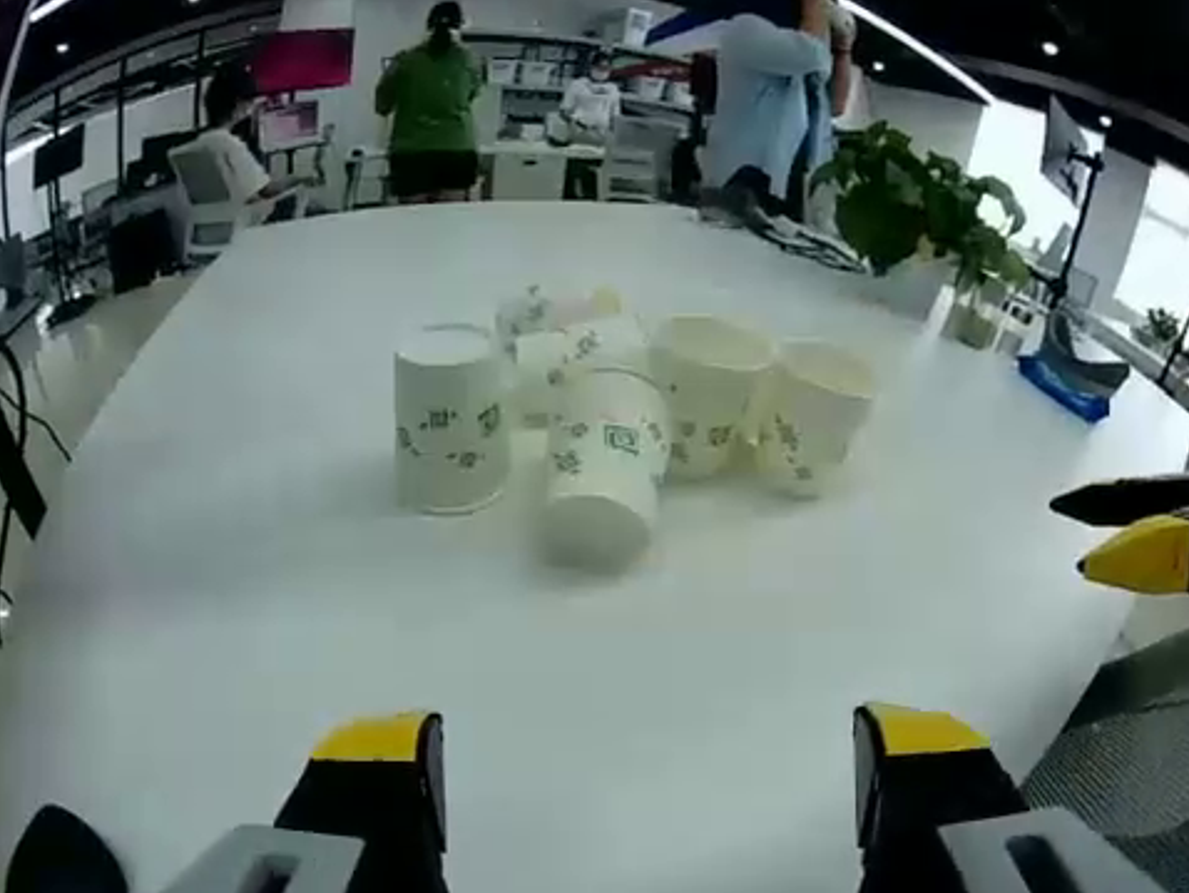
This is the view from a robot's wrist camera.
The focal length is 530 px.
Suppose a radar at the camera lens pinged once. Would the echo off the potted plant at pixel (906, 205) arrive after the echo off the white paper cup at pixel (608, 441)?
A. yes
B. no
A
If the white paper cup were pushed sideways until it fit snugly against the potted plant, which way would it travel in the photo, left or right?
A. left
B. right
B
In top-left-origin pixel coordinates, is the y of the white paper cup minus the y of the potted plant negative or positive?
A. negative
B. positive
B
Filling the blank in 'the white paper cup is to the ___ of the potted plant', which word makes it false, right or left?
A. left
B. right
B
